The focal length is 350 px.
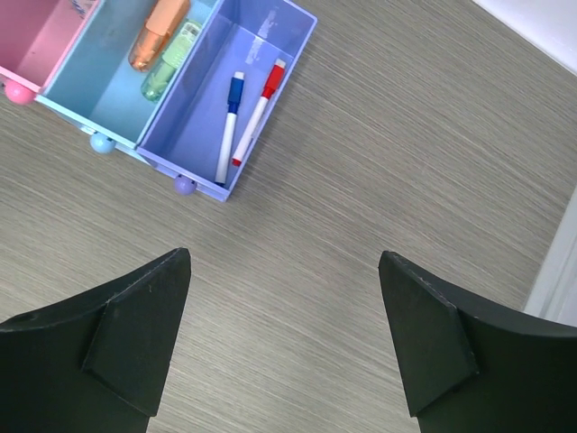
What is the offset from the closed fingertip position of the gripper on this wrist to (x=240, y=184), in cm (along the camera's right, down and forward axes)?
(-4.5, -4.9, 19.4)

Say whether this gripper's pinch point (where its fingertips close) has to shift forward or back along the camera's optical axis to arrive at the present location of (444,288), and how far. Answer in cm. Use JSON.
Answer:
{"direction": "back", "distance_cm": 4.8}

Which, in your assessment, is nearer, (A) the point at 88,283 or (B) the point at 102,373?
(B) the point at 102,373

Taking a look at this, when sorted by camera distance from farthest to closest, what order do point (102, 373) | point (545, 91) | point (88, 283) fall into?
point (545, 91), point (88, 283), point (102, 373)

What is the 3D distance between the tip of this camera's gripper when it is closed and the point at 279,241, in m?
0.198

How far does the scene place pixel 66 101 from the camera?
0.274 meters

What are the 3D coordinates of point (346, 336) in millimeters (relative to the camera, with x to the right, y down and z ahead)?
(57, 120, 354)

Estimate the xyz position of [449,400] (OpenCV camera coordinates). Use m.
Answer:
(0.039, 0.046, 0.086)

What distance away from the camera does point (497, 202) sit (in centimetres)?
39.3

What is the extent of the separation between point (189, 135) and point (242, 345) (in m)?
0.205

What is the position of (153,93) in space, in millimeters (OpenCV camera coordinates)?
(-124, -112, 320)

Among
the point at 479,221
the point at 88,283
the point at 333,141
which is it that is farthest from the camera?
the point at 479,221

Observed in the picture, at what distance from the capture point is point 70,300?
0.297 ft

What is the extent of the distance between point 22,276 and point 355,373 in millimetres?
322

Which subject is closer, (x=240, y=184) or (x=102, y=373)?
(x=102, y=373)

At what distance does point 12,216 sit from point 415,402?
350 millimetres

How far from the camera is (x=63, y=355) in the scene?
67mm

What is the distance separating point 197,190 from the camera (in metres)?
0.336

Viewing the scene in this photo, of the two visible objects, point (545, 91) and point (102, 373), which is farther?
point (545, 91)

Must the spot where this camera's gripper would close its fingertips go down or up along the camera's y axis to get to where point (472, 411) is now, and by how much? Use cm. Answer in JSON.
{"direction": "down", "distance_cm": 2.5}

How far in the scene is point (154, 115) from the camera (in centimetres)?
26.3

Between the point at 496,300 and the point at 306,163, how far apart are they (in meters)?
0.258

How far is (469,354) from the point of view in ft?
0.253

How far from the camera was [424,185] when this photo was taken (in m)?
0.378

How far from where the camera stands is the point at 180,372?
1.065 feet

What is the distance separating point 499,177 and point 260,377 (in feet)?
1.101

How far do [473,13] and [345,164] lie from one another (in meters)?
0.239
